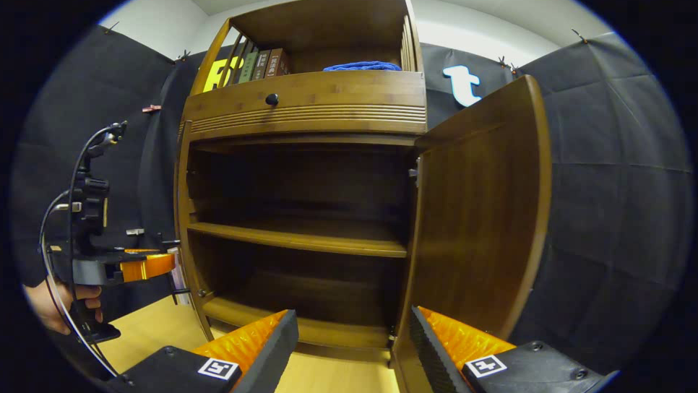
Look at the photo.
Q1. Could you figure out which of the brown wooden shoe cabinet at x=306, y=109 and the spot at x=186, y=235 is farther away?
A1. The spot at x=186, y=235 sits farther back.

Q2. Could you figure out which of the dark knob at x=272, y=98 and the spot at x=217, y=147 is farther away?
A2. The spot at x=217, y=147 sits farther back.

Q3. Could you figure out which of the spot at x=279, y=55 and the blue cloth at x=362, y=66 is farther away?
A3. The spot at x=279, y=55 sits farther back.

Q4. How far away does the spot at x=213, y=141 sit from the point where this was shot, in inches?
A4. That's 18.3 in.

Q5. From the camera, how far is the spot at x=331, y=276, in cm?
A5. Depth: 83.0 cm.

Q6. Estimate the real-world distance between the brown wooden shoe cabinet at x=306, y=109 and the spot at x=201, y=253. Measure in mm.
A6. I get 552 mm.

